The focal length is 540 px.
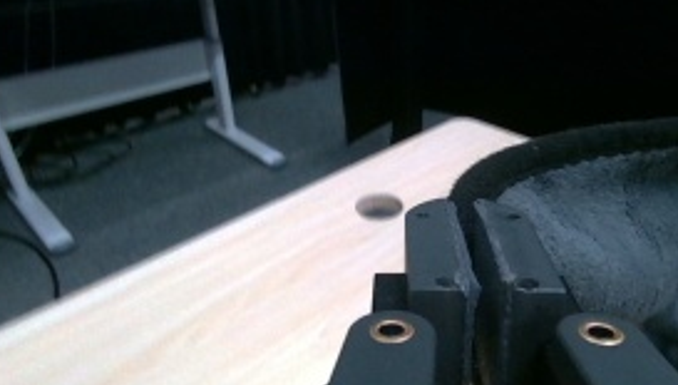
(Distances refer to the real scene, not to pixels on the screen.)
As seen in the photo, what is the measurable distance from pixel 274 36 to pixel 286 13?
0.406 feet

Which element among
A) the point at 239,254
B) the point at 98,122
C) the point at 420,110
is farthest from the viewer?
the point at 98,122

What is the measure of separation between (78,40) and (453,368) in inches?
85.79

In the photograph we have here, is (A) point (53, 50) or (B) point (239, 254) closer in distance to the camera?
(B) point (239, 254)

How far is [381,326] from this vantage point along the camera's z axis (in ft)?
0.236

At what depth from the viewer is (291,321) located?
0.427 m

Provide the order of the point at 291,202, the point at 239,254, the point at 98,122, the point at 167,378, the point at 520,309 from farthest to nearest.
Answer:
the point at 98,122, the point at 291,202, the point at 239,254, the point at 167,378, the point at 520,309

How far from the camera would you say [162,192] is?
1971 mm

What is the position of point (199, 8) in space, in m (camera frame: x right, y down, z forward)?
(-0.538, -0.725, 2.234)

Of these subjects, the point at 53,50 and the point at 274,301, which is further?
the point at 53,50

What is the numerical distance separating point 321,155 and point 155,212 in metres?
0.652

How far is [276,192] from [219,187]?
212mm

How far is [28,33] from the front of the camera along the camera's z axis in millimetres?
1880

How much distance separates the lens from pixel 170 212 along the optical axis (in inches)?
73.33

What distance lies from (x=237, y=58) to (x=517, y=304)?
8.610 ft

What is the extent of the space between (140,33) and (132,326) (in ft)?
6.250

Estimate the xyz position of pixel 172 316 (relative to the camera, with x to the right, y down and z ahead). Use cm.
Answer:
(-12.9, 9.9, 44.3)

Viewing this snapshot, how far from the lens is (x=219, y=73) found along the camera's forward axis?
7.116 feet

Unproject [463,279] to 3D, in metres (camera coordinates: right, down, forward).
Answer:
(0.019, 0.013, 0.081)

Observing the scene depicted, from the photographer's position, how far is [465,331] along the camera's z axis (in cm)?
7.8

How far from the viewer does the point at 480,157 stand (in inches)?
25.53

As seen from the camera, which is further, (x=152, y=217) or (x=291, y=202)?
(x=152, y=217)

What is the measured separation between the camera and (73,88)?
6.372 feet
